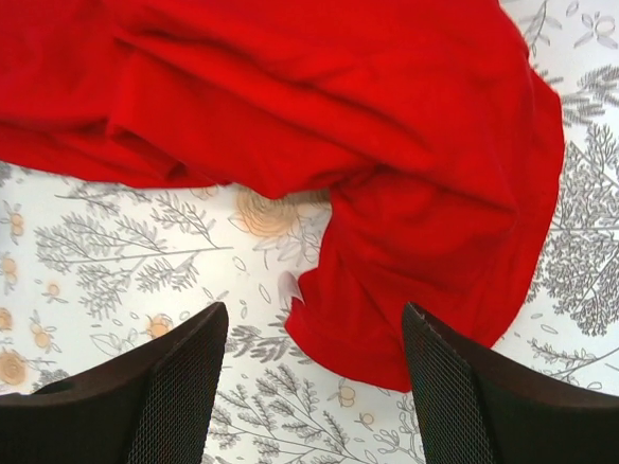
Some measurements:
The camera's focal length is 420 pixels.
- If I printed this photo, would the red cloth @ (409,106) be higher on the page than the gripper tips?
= yes
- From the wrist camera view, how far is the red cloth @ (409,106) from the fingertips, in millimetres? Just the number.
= 85
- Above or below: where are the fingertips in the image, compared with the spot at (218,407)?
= above
